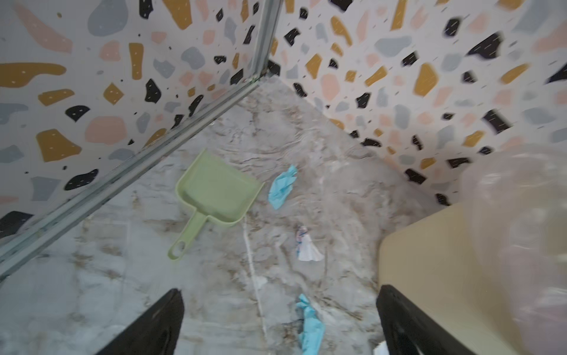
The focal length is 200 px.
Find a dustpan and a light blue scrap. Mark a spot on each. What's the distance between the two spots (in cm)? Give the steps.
Dustpan: at (214, 190), depth: about 36.0 cm
Light blue scrap: at (282, 187), depth: about 39.4 cm
Gap in the image plane: about 12.3 cm
Depth gap = 39.4 - 36.0 = 3.4 cm
Distance = sqrt(gap in the image plane^2 + depth gap^2) = sqrt(12.3^2 + 3.4^2) = 12.8 cm
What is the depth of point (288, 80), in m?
0.574
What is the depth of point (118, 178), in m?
0.341
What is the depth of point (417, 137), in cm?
49.7
